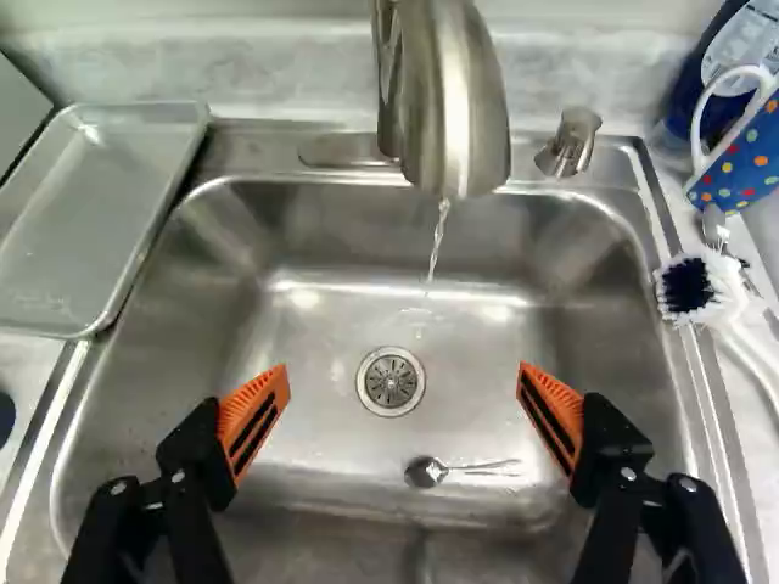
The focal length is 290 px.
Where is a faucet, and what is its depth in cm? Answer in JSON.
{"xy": [457, 110], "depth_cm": 12.0}
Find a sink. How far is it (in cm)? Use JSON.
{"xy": [306, 347], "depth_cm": 49.2}
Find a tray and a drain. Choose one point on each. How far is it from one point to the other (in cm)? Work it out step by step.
Tray: at (91, 219), depth: about 34.0 cm
Drain: at (390, 381), depth: about 47.8 cm
Offset in the image plane: about 42.3 cm
Depth offset = 47.8 - 34.0 = 13.8 cm
Distance = sqrt(offset in the image plane^2 + depth offset^2) = sqrt(42.3^2 + 13.8^2) = 44.5 cm
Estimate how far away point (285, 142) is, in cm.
38.2
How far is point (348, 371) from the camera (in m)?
0.483
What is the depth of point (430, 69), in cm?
12.5
